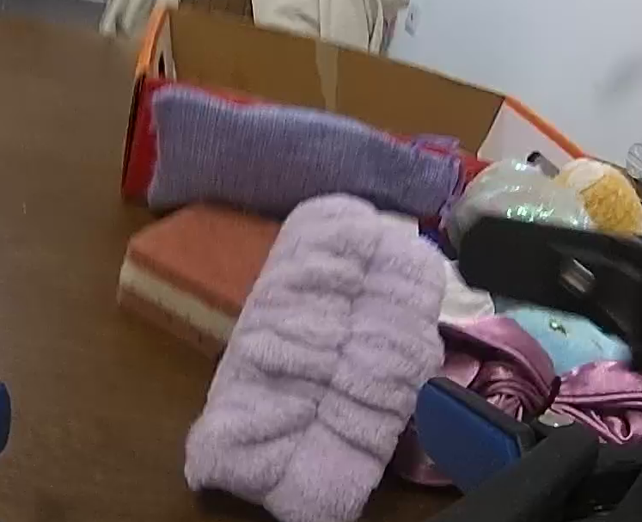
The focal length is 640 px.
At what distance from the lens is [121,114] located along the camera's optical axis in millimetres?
416

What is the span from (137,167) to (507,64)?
1232mm

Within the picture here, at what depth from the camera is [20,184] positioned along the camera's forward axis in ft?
0.974

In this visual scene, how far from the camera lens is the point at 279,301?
179 mm

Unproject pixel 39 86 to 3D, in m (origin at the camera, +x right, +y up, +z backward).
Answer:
(-0.199, 0.125, -0.415)

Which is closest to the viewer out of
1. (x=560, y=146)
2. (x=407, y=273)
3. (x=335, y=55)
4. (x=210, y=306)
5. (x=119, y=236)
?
(x=407, y=273)

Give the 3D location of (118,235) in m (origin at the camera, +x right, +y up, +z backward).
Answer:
(-0.094, 0.012, -0.288)

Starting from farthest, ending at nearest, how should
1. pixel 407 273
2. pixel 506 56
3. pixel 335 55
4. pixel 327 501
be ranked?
pixel 506 56
pixel 335 55
pixel 407 273
pixel 327 501

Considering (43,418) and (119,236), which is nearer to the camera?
(43,418)

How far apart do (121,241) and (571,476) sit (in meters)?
0.242

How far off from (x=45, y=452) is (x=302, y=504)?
0.078m

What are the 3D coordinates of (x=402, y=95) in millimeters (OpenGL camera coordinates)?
(73, 142, -541)

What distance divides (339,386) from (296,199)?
11.7cm

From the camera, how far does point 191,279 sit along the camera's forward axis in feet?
0.736

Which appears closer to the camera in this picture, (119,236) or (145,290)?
(145,290)

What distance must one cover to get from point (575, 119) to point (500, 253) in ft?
3.629

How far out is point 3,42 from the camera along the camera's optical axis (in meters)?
0.483

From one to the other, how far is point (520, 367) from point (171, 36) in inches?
15.12

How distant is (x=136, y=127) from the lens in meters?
0.300

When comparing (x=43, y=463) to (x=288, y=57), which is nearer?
(x=43, y=463)

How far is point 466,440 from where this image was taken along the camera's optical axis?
0.120 meters

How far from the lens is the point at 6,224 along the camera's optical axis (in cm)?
26.4

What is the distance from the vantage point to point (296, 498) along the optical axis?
0.169 meters
